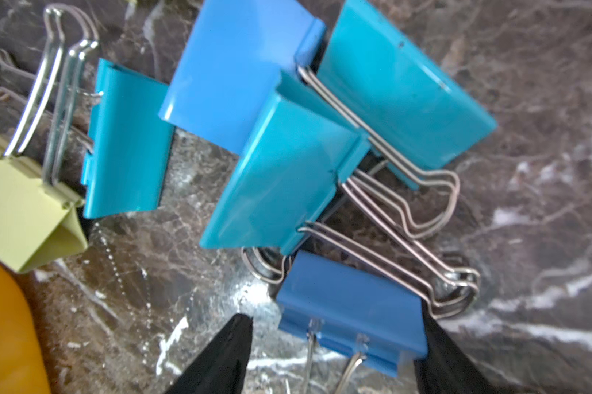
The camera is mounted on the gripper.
Is the gripper's horizontal pixel coordinate smaller or larger than the pale yellow clip @ (46,232)'s, when x is measured from the right edge of the camera image? Return JSON. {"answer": "smaller"}
Relative to the pale yellow clip @ (46,232), is the camera's pointing error a rightward one? Return JSON. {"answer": "yes"}
Sorting the blue clip @ (123,170) and the pale yellow clip @ (46,232) by pixel row counted from the top, smallest first, which ends up first in the list: the pale yellow clip @ (46,232) or the blue clip @ (123,170)? Return JSON. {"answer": "the blue clip"}
